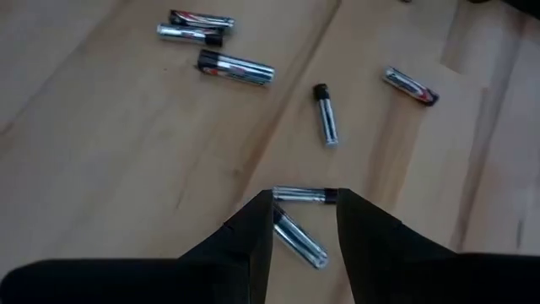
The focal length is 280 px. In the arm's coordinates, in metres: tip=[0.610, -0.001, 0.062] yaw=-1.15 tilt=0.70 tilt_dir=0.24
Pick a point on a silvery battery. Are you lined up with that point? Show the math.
Silvery battery: at (177, 33)
Spot straight below the gripper: (276, 214)
Gap right in the picture ≈ -0.068 m
Gap up in the picture ≈ 0.116 m
Picture right, in the arm's axes = (cos(yaw), sin(yaw)) = (cos(-1.15), sin(-1.15)) = (0.408, -0.913)
Picture up, in the arm's axes = (-sin(yaw), cos(yaw)) = (0.913, 0.408)
Move = gap right * picture right + gap up * picture up = -0.068 * (0.408, -0.913) + 0.116 * (0.913, 0.408) = (0.078, 0.109) m
Goal = tip + move = (0.610, -0.001) + (0.078, 0.109) = (0.688, 0.108) m
Length of the move = sqrt(0.078^2 + 0.109^2) = 0.134 m
Lined up (within 0.02 m)? 0.134 >= 0.02, so no
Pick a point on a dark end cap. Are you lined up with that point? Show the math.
Dark end cap: at (321, 94)
Spot straight below the gripper: (276, 214)
Gap right in the picture ≈ 0.031 m
Gap up in the picture ≈ 0.081 m
Picture right, in the arm's axes = (cos(yaw), sin(yaw)) = (cos(-1.15), sin(-1.15)) = (0.408, -0.913)
Picture up, in the arm's axes = (-sin(yaw), cos(yaw)) = (0.913, 0.408)
Move = gap right * picture right + gap up * picture up = 0.031 * (0.408, -0.913) + 0.081 * (0.913, 0.408) = (0.087, 0.005) m
Goal = tip + move = (0.610, -0.001) + (0.087, 0.005) = (0.697, 0.004) m
Length of the move = sqrt(0.087^2 + 0.005^2) = 0.087 m
Lined up (within 0.02 m)? 0.087 >= 0.02, so no
